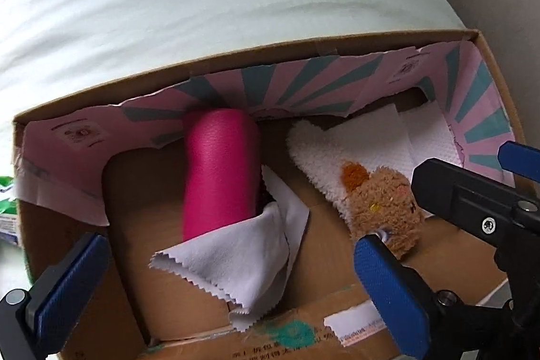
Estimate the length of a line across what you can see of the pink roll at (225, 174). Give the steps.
Real size ≈ 4.1 cm
Edges: (187, 174), (260, 175)
Size in pixels = √((260 − 187)² + (175 − 174)²) = 73 px
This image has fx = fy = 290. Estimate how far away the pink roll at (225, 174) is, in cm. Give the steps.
Distance = focal length × real size ÷ size in pixels = 290 × 4.1 ÷ 73 = 16.3 cm
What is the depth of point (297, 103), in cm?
19.4
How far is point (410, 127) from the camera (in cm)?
21.9
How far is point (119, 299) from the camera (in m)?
0.179
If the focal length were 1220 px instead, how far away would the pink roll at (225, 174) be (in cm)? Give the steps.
Distance = focal length × real size ÷ size in pixels = 1220 × 4.1 ÷ 73 = 68.5 cm
